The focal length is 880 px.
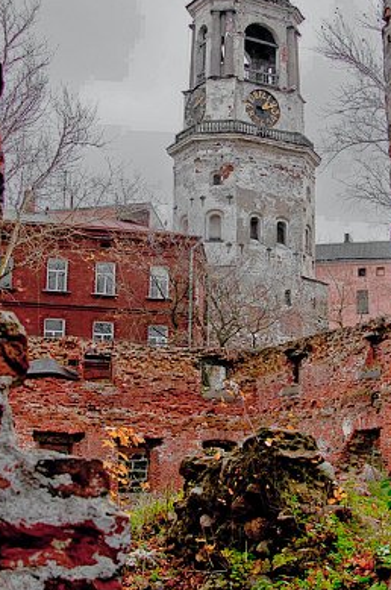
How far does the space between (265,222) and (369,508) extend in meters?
31.2

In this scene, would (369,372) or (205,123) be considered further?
(205,123)

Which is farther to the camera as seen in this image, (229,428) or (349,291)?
(349,291)

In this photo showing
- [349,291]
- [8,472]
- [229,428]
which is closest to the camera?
[8,472]

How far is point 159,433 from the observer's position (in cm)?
1785

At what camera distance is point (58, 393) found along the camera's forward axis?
57.5 feet

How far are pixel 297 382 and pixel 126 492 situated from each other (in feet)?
12.4

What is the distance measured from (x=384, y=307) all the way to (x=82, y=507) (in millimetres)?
58506

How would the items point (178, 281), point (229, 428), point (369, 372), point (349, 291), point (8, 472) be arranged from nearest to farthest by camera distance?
1. point (8, 472)
2. point (369, 372)
3. point (229, 428)
4. point (178, 281)
5. point (349, 291)

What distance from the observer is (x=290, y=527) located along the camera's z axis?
6622 mm

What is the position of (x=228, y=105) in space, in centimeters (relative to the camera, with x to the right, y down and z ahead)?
(152, -875, 4035)

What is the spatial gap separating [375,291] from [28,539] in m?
58.2

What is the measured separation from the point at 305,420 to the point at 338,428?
42.7 inches

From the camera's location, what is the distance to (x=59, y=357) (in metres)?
17.7

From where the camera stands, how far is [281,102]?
41.3 meters

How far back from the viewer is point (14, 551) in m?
1.66

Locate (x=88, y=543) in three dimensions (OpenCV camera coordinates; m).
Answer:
(-0.20, 0.47, 1.70)

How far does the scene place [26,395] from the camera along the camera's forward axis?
1724cm

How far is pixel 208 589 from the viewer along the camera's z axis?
630cm

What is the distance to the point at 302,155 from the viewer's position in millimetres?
40734

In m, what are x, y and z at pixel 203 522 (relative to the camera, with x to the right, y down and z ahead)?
(0.07, 1.89, 7.37)

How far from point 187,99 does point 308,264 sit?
1047 cm

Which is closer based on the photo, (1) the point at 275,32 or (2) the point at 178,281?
(2) the point at 178,281
